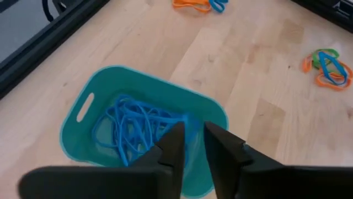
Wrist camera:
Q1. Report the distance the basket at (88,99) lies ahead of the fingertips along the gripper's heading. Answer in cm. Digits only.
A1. 9.1

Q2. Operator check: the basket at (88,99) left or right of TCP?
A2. left

